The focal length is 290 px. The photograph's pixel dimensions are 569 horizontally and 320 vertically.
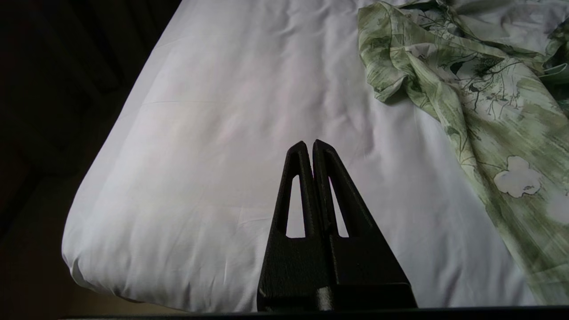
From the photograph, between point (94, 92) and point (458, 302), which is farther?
point (94, 92)

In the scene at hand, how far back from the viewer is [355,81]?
1.378ft

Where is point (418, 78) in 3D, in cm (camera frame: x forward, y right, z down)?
(38.3, 18.1, -11.3)

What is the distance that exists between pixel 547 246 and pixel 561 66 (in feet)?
0.793

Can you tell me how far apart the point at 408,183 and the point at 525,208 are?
11.6 cm

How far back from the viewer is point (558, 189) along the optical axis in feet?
0.943

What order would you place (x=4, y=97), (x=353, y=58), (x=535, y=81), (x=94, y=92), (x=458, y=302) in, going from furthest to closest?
(x=94, y=92) > (x=4, y=97) > (x=353, y=58) > (x=535, y=81) > (x=458, y=302)

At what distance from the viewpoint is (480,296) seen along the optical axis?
0.254 metres

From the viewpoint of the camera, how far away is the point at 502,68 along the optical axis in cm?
38.3

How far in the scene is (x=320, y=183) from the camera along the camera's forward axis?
108 millimetres

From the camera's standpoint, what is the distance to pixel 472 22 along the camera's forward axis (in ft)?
1.661

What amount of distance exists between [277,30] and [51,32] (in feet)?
3.048

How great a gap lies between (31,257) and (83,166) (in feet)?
1.198

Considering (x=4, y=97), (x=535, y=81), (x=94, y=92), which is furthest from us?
(x=94, y=92)

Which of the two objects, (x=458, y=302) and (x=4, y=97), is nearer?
(x=458, y=302)

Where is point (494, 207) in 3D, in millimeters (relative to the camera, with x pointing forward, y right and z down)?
(290, 215, 47)

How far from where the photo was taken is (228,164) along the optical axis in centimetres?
31.8

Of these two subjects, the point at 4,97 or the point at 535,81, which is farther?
the point at 4,97

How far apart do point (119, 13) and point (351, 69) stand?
48.26 inches

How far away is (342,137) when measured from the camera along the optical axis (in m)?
0.351

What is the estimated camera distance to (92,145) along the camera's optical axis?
3.941 feet

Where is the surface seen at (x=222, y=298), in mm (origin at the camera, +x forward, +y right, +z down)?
(249, -54, 119)

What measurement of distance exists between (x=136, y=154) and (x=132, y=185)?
0.135 ft
